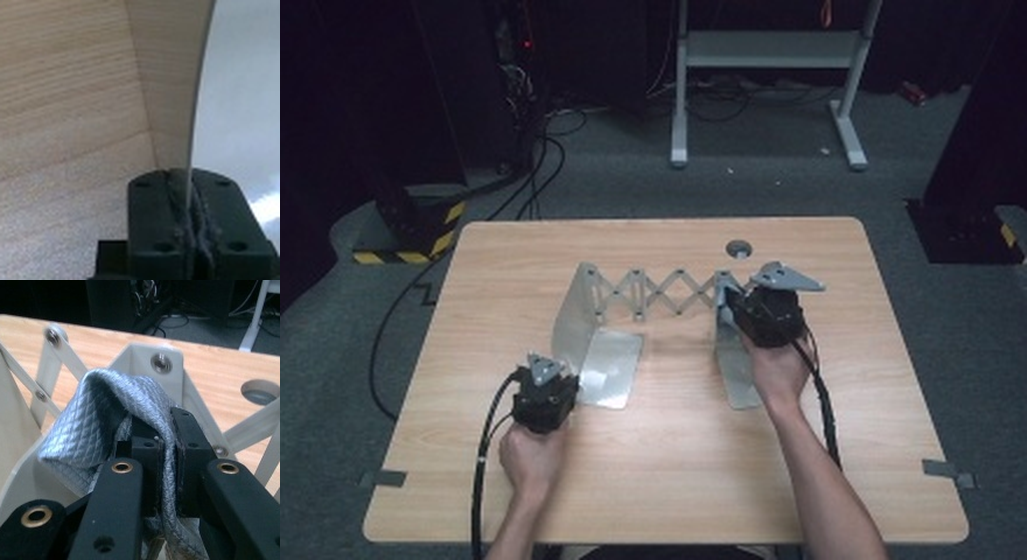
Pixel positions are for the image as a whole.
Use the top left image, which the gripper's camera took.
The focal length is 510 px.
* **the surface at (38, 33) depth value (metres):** 0.15
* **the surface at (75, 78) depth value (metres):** 0.14
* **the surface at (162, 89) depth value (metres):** 0.10
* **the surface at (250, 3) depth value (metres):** 0.17
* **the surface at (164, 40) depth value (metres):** 0.10
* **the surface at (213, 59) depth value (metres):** 0.15
